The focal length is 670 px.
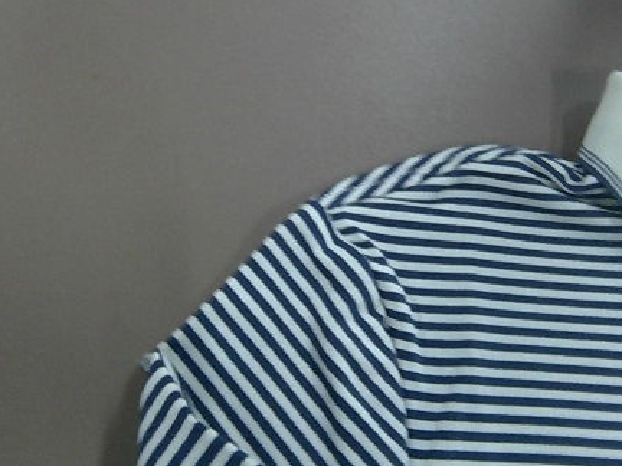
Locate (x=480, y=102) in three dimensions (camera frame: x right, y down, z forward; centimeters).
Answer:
(7.0, -5.4, 27.9)

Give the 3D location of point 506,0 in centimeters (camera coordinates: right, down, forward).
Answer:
(8.6, -10.3, 29.7)

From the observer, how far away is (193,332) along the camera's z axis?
22.2cm

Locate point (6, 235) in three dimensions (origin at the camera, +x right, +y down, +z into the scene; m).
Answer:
(-0.104, 0.001, 0.226)

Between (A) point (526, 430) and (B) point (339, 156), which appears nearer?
(A) point (526, 430)

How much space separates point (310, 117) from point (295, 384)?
0.104m

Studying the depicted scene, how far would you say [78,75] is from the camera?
0.249 m

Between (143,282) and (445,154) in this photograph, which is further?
(445,154)

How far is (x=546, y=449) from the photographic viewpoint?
0.765ft

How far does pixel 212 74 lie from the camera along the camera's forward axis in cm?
26.0

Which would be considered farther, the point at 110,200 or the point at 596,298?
the point at 596,298

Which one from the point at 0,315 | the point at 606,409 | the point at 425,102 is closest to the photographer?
the point at 0,315

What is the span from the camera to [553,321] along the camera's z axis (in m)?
0.252

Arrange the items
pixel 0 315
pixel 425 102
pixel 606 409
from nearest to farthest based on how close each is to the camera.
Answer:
pixel 0 315 < pixel 606 409 < pixel 425 102

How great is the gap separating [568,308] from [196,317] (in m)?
0.137

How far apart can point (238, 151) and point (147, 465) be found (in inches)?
4.51

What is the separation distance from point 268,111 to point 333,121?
2.6 cm

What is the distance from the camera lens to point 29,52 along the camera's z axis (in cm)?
24.8

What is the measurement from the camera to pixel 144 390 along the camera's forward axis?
0.697ft

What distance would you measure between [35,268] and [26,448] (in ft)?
0.189

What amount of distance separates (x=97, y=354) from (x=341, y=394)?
0.081 metres

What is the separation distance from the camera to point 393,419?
0.731ft

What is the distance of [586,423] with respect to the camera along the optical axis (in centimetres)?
23.9
